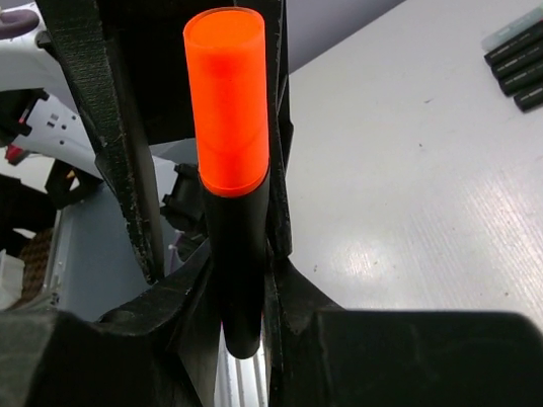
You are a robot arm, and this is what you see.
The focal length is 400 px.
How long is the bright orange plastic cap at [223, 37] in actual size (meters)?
0.041
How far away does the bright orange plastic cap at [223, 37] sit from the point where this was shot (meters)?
0.076
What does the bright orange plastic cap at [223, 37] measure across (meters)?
0.016
